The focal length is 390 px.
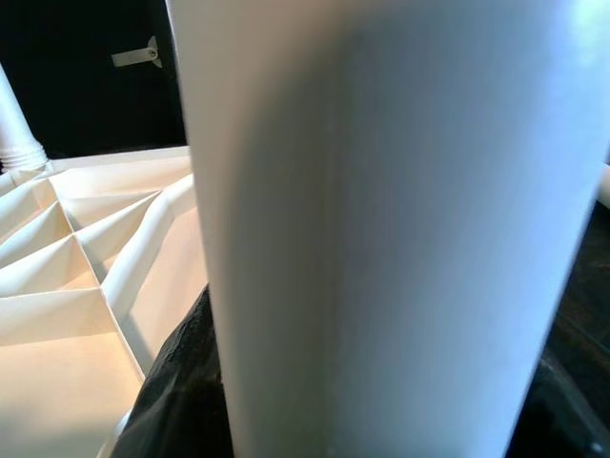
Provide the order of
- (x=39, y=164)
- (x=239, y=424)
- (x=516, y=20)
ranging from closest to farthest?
(x=516, y=20)
(x=239, y=424)
(x=39, y=164)

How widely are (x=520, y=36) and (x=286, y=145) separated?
0.029m

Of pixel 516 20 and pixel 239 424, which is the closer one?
pixel 516 20

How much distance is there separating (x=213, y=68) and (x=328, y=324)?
3.8 centimetres

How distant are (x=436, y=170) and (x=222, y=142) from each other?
2.8 centimetres

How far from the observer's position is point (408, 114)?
45 millimetres

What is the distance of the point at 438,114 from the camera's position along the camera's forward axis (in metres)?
0.044

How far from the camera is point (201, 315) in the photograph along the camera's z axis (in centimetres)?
6.9

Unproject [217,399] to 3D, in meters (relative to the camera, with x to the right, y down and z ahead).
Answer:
(-0.014, 0.028, 0.061)

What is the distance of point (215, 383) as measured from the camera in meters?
0.061

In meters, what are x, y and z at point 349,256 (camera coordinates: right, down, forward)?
(0.006, 0.004, 0.051)

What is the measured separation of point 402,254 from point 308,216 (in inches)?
0.53

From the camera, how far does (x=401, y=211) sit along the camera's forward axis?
0.159 ft

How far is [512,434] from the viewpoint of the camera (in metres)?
0.062

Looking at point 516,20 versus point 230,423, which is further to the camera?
point 230,423

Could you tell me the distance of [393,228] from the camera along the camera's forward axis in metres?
0.049

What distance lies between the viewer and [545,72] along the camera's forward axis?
0.142 ft
